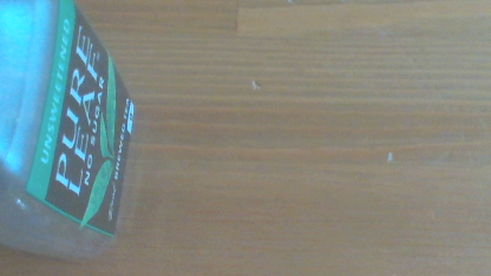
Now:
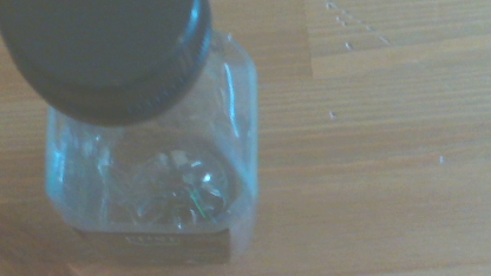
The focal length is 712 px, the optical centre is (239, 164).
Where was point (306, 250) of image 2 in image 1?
[194, 255]
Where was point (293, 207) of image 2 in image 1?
[186, 197]
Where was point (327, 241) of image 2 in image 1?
[224, 246]
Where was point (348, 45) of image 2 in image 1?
out of view
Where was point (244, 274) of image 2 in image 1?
out of view
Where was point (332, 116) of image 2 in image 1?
[254, 85]
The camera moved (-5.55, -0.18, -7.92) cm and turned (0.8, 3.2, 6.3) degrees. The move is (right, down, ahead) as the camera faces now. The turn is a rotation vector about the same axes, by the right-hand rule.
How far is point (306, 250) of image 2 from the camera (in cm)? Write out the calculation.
Same point in image 1: (194, 255)
Lens distortion: small
Corrected for the turn = (194, 255) rotated by (-0.8, -3.2, -6.3) degrees = (165, 272)
Parallax in x = 165 - 306 = -141 px
Pixels from centre = 165 - 239 = -74 px
Depth = (focal length * move right - pixels from centre * move ahead) / parallax = (712 * (-5.55) - (-74) * (-7.92)) / (-141) = (-3951.6 - 586.08) / (-141) = -4537.68 / (-141) = 32.2 cm
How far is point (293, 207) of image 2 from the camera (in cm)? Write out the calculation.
Same point in image 1: (186, 197)
Lens distortion: small
Corrected for the turn = (186, 197) rotated by (-0.8, -3.2, -6.3) degrees = (150, 215)
Parallax in x = 150 - 293 = -143 px
Pixels from centre = 150 - 239 = -89 px
Depth = (focal length * move right - pixels from centre * move ahead) / parallax = (712 * (-5.55) - (-89) * (-7.92)) / (-143) = (-3951.6 - 704.88) / (-143) = -4656.48 / (-143) = 32.6 cm
